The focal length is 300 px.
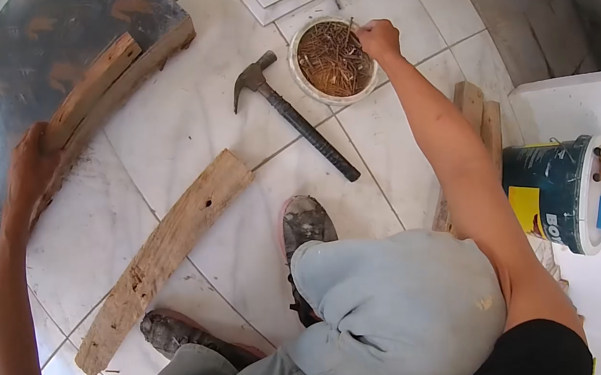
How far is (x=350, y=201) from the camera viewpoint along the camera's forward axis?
0.604 m

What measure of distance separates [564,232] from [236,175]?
2.306 feet

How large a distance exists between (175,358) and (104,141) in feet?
1.330

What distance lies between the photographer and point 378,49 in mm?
450

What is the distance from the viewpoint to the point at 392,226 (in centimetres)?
63.3

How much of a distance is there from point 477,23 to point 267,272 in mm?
895

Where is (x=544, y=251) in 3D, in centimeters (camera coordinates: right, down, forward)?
(92.9, 24.7, 82.8)

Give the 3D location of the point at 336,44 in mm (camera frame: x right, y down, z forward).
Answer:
(64, -299, 562)

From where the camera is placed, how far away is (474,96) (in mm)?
631

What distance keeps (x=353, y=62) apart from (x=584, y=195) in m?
0.574

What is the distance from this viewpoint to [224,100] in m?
0.530

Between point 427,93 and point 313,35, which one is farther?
point 313,35

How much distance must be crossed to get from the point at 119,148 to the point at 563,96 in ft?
3.494

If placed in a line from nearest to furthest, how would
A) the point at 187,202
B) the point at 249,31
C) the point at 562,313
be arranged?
1. the point at 562,313
2. the point at 187,202
3. the point at 249,31

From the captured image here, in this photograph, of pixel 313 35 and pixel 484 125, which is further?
pixel 484 125

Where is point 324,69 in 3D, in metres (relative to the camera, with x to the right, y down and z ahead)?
(0.042, -0.239, 0.561)

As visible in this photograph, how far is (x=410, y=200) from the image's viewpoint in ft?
2.091

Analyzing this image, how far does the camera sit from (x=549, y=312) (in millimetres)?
130

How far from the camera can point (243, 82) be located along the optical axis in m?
0.512

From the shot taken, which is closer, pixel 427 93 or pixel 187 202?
pixel 427 93

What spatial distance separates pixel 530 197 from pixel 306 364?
2.023ft

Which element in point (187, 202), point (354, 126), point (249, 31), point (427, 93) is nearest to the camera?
point (427, 93)

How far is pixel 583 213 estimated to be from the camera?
396mm
